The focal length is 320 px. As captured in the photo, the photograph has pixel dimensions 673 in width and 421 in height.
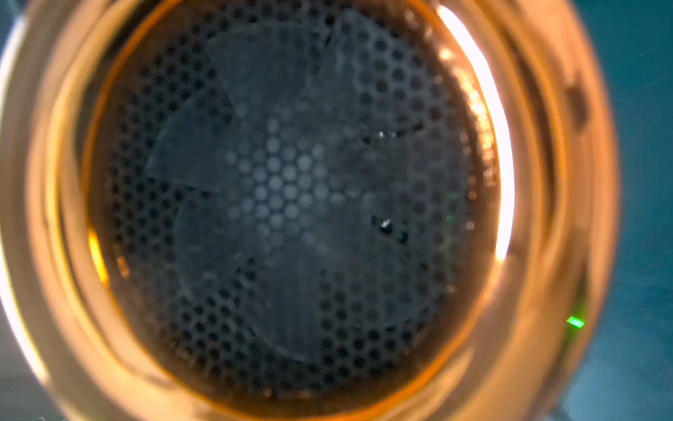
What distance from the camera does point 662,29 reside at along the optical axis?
13.74 inches

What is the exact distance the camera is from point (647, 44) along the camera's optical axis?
0.35 meters

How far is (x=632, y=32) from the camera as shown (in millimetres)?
368

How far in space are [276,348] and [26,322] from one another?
3.7 centimetres

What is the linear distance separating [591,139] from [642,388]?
0.32 m

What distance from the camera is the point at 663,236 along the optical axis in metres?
0.30

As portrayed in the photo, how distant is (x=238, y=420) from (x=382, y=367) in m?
0.02

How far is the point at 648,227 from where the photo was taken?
1.000ft

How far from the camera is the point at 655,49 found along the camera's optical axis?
0.35 meters

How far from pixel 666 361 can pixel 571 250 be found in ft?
1.05

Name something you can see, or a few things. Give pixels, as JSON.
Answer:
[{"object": "grille", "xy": [288, 187]}]

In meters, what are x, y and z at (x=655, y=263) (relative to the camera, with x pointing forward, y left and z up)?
(0.294, -0.262, -0.040)

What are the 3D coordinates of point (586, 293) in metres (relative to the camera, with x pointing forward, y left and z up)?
(0.053, -0.038, -0.012)

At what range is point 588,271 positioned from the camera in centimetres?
5.3

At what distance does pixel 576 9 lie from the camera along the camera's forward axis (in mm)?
410
